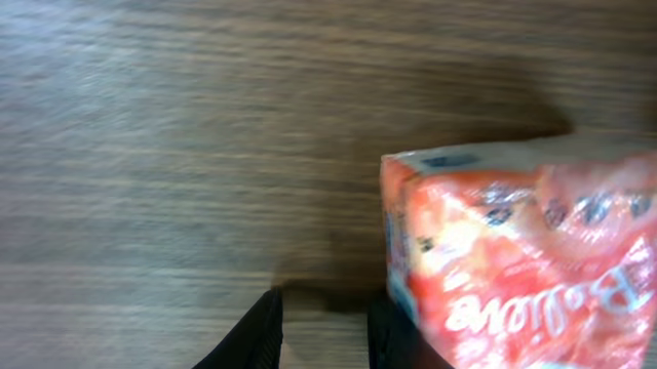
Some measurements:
How far are pixel (516, 251) and pixel (376, 312) from each other? Answer in centimetres. Round it.
Answer:
4
camera to pixel (516, 251) distance pls
Answer in centimetres. Round it.
Answer:
6
what depth is pixel (322, 99) at
Answer in centimetres. Round it.
Answer:
8
Pixel (479, 161) to pixel (339, 262), how far? Answer in centimetres. Round it.
Answer:
5
Tell me if pixel (639, 323) is nearer to the camera than 20 cm. True or false?
Answer:
true
For this image, determine the depth of pixel (339, 262). Answer in centimetres. Round it.
Answer:
9
What's the camera depth reading for pixel (479, 161)? Answer in centimetres. Round it.
Answer:
7
